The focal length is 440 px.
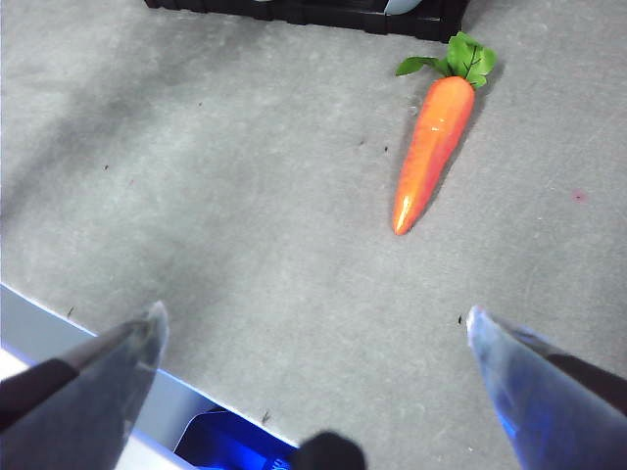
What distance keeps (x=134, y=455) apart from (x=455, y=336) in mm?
263

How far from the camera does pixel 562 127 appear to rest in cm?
36.5

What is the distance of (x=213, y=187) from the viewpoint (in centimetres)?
42.7

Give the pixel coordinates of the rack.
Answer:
(305, 13)

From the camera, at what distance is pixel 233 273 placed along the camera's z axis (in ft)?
1.267

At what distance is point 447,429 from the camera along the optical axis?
301 mm

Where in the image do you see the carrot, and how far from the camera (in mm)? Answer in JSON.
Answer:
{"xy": [431, 147], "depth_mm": 356}

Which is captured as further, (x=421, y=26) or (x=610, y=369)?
(x=421, y=26)

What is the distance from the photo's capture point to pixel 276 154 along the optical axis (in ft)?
1.396

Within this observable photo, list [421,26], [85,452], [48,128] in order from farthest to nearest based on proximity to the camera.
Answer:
[48,128] → [421,26] → [85,452]

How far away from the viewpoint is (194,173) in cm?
44.0

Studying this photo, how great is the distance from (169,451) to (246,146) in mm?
278

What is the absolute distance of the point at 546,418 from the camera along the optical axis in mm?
98

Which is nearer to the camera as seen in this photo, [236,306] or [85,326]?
[236,306]

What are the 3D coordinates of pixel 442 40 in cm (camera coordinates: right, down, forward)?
(11.7, -18.7, 42.9)

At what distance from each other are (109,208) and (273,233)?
0.603 ft

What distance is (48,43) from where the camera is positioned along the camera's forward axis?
0.592 meters

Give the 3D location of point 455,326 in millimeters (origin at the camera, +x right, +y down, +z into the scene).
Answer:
(98, 68, 326)

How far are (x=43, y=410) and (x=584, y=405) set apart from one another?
101 mm
